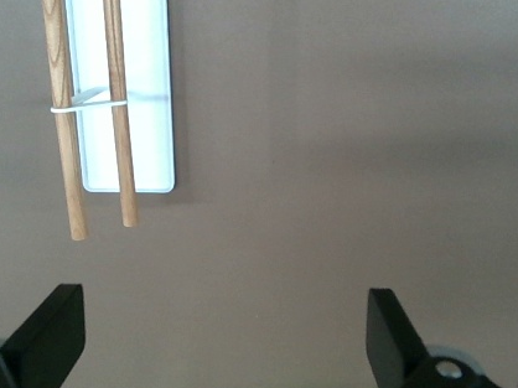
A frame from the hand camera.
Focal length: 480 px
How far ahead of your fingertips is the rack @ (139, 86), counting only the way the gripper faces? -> 36.5 cm.
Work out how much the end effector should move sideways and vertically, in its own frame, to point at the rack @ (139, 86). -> Left: 11.8 cm, then up: 8.3 cm.
